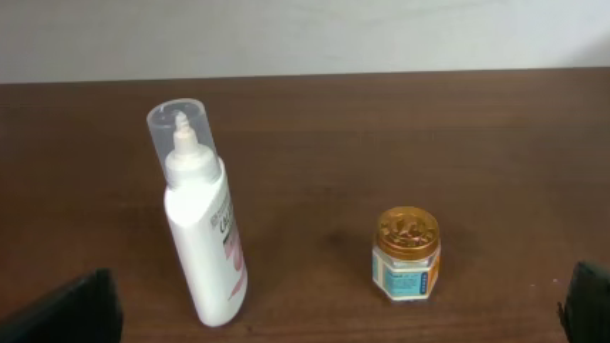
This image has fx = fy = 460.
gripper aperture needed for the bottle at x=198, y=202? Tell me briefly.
Around 0.033 m, I'd say.

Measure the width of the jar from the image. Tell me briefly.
Probably around 0.042 m.

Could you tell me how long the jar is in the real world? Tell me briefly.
Approximately 0.059 m.

